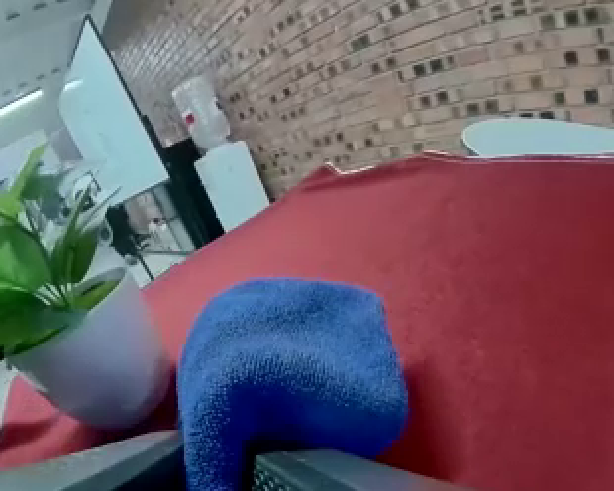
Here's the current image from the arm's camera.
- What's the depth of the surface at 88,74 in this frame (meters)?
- 1.370 meters
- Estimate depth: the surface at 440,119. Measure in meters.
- 1.337 meters
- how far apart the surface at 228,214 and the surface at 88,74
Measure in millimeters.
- 1325 millimeters
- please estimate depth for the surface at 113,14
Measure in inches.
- 89.0 inches
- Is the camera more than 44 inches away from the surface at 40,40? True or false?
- True
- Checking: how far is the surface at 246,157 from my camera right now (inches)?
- 81.0 inches
